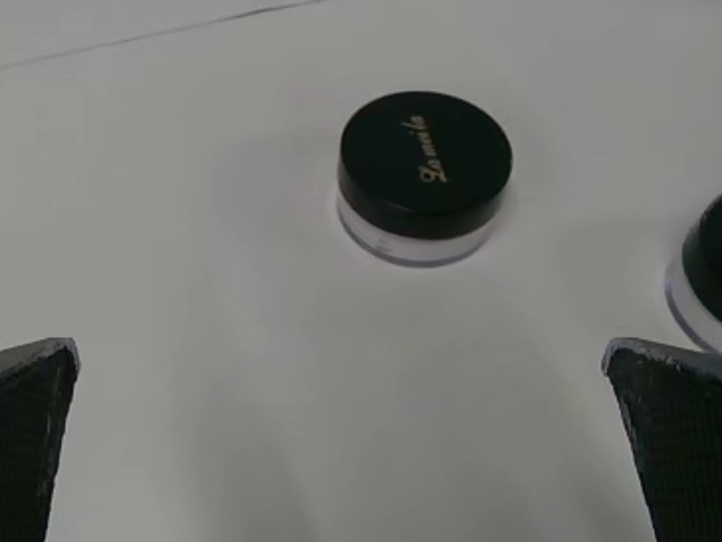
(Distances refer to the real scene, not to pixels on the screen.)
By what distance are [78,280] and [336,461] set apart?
9.8 centimetres

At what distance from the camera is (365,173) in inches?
9.16

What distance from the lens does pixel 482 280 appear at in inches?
9.64

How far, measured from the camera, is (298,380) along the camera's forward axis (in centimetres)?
21.9

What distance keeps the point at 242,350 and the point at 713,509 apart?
15.8 cm

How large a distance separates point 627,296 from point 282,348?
0.345 ft

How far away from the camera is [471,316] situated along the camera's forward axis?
0.776 ft

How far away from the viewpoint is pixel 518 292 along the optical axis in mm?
243

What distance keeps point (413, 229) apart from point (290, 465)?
2.99 inches

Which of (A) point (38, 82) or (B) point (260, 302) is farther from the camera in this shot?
(A) point (38, 82)

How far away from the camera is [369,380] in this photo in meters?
0.220

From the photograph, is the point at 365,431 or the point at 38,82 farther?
the point at 38,82

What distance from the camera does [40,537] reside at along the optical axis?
0.273 ft

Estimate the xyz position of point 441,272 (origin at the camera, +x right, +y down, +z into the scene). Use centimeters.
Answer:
(2.4, 0.1, 24.6)

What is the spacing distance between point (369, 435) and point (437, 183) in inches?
2.97

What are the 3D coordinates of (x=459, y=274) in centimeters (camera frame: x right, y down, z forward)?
(3.0, 0.1, 24.6)

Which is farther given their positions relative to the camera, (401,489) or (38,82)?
(38,82)

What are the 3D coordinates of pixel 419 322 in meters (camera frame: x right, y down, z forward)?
(0.017, 0.015, 0.234)

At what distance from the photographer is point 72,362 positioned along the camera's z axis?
0.094 m

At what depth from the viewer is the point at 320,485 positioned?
0.657 ft

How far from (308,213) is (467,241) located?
52 mm
